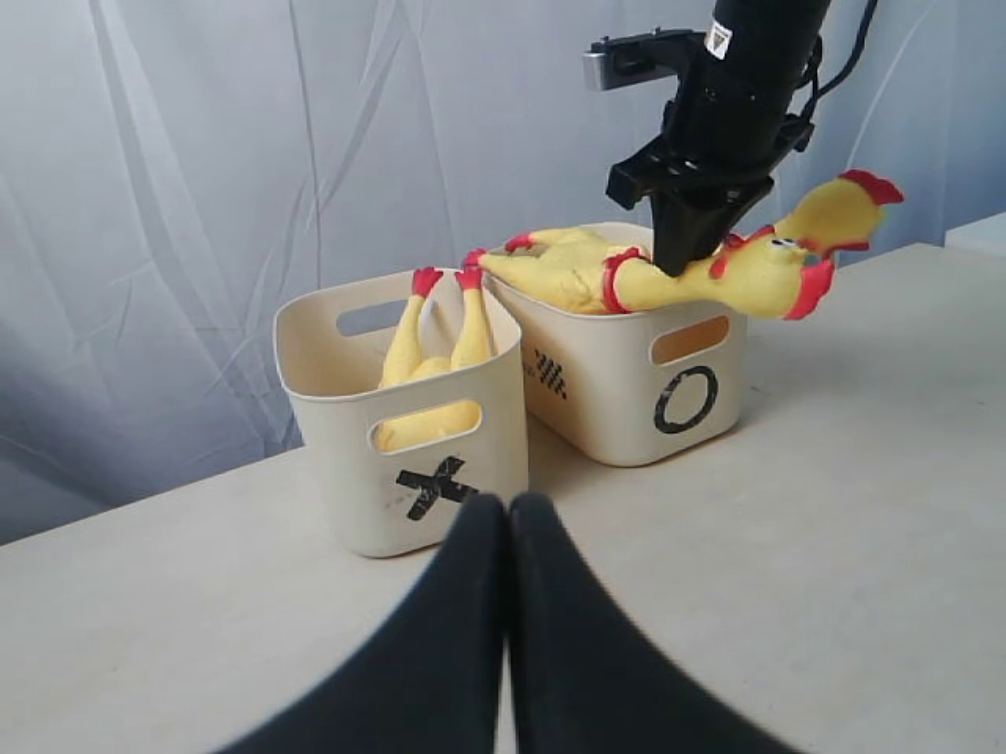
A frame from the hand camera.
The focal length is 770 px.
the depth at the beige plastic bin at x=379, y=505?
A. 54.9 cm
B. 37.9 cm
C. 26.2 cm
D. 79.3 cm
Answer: A
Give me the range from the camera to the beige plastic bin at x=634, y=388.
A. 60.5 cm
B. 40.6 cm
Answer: A
